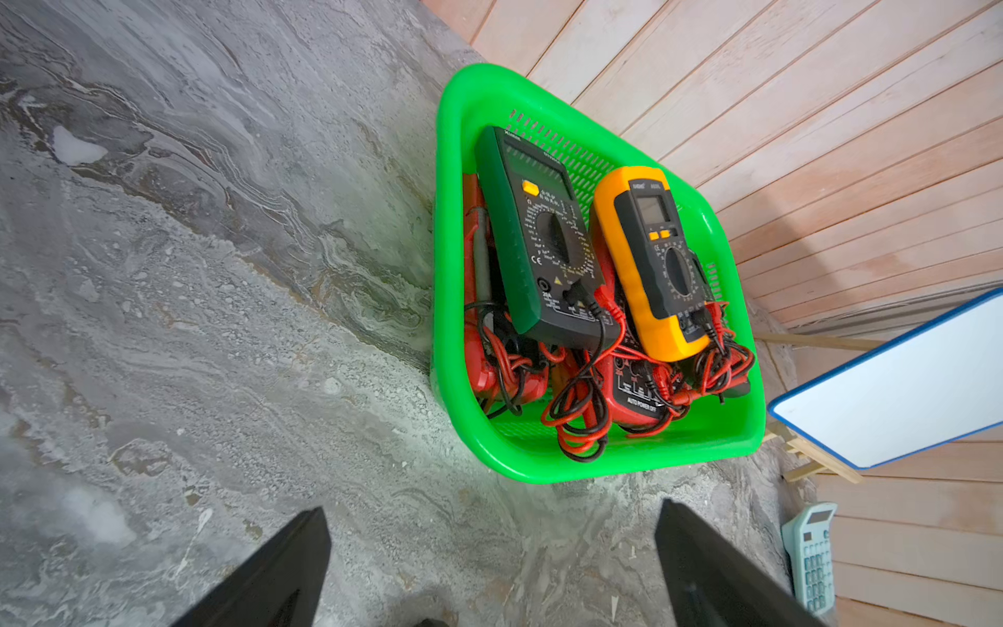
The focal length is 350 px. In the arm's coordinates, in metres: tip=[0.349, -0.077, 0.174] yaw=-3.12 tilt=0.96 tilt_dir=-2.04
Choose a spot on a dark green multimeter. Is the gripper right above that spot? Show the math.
Dark green multimeter: at (538, 223)
Where the gripper would land: (350, 484)
Offset right in the image ≈ 0.079 m
Offset up in the image ≈ 0.153 m
Image right, in the arm's axes = (cos(yaw), sin(yaw)) = (cos(-3.12), sin(-3.12)) = (-1.000, -0.022)
Image up, in the arm's axes = (-sin(yaw), cos(yaw)) = (0.022, -1.000)
Move = offset right · image right + offset up · image up = 0.079 · (-1.000, -0.022) + 0.153 · (0.022, -1.000) = (-0.076, -0.155) m
New position = tip + move = (0.349, -0.077) + (-0.076, -0.155) = (0.273, -0.232) m
Distance to move = √((-0.076)² + (-0.155)²) = 0.173 m
Lined up (within 0.02 m)? 0.173 ≥ 0.02, so no
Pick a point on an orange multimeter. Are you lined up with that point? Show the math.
Orange multimeter: at (660, 270)
Where the gripper would land: (350, 484)
Offset right in the image ≈ 0.167 m
Offset up in the image ≈ 0.131 m
Image right, in the arm's axes = (cos(yaw), sin(yaw)) = (cos(-3.12), sin(-3.12)) = (-1.000, -0.022)
Image up, in the arm's axes = (-sin(yaw), cos(yaw)) = (0.022, -1.000)
Move = offset right · image right + offset up · image up = 0.167 · (-1.000, -0.022) + 0.131 · (0.022, -1.000) = (-0.164, -0.135) m
New position = tip + move = (0.349, -0.077) + (-0.164, -0.135) = (0.185, -0.212) m
Distance to move = √((-0.164)² + (-0.135)²) = 0.212 m
Lined up (within 0.02 m)? 0.212 ≥ 0.02, so no
